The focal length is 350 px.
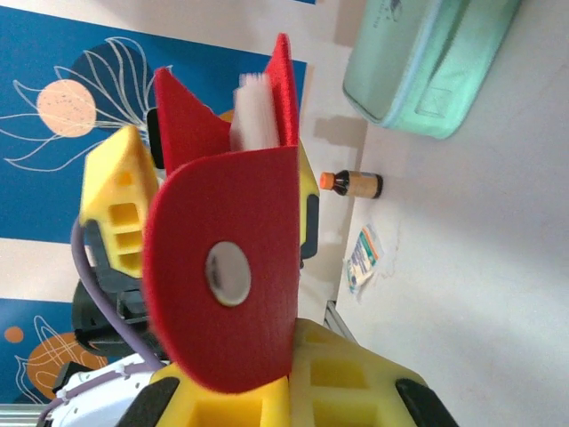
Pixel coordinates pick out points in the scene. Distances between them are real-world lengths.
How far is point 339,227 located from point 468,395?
0.443 meters

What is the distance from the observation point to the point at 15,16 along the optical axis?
59.3 cm

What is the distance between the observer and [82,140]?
2.139 ft

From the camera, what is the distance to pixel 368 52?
466 millimetres

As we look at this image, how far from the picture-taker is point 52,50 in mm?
611

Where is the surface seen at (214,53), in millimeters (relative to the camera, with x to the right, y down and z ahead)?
(-128, -300, 653)

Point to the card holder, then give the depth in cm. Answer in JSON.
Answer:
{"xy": [232, 294], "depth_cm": 5.3}

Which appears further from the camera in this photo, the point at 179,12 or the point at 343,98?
the point at 343,98

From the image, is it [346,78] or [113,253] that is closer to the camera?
[113,253]

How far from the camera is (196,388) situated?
0.060m

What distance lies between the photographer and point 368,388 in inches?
2.44

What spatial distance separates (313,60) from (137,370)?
60.7cm

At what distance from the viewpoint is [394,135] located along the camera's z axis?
1.837 feet

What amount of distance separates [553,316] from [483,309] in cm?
7.3

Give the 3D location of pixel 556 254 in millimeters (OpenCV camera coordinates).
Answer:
(214, 32, 269)

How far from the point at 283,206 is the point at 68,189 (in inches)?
28.89

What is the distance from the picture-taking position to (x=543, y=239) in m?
0.282

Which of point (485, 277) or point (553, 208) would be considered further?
point (485, 277)
